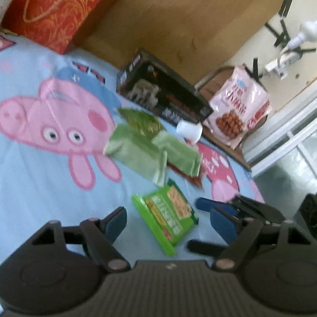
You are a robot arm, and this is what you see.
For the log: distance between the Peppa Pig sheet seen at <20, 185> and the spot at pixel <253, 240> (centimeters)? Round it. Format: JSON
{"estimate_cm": 16}
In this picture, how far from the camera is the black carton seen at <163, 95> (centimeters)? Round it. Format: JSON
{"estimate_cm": 34}
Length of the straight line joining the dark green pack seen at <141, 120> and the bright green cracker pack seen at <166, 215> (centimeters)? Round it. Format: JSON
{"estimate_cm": 16}
